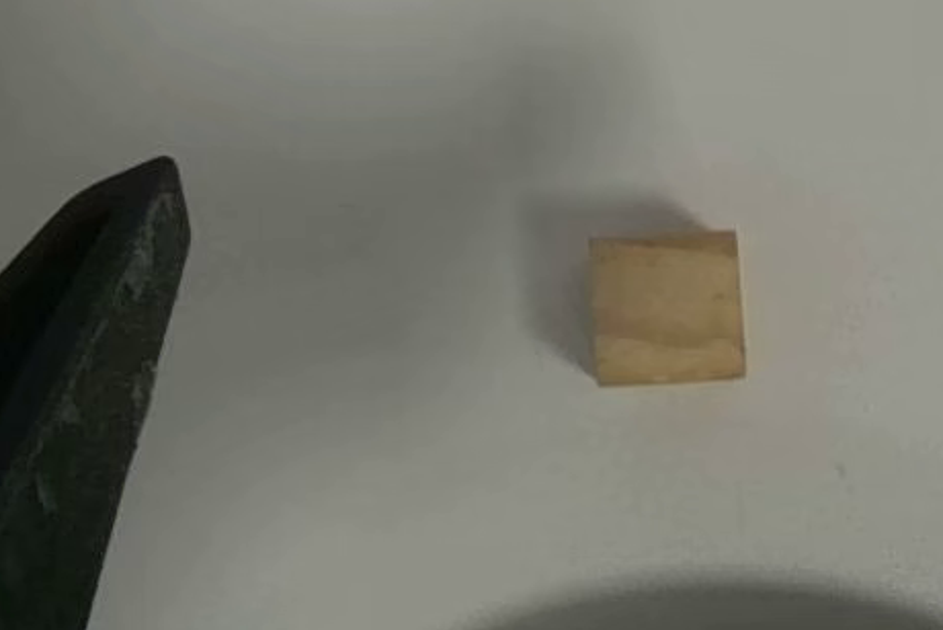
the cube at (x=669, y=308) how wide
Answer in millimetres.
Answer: 27 mm
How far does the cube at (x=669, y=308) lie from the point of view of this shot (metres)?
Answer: 0.229 m
